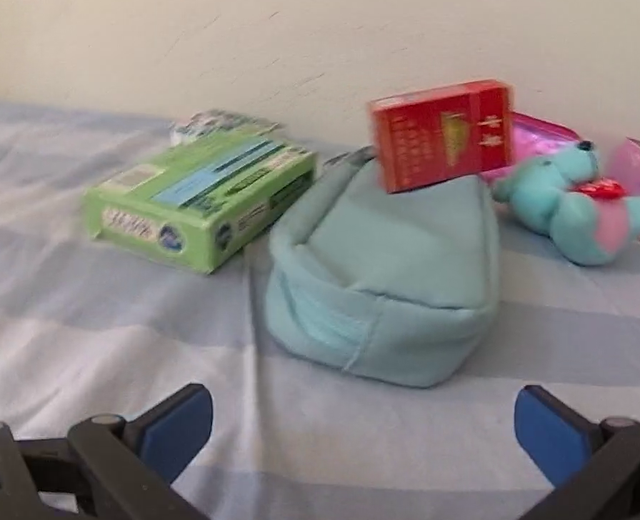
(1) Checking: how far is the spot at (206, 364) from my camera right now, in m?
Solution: It's roughly 0.197 m from the lens.
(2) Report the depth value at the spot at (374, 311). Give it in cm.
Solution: Estimated at 18.8 cm.
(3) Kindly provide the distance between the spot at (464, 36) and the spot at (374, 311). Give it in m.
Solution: approx 0.335 m
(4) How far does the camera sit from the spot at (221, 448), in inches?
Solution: It's about 6.5 in away.
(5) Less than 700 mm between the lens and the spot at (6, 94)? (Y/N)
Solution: Y.
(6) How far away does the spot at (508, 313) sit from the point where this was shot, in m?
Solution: It's roughly 0.259 m from the lens.
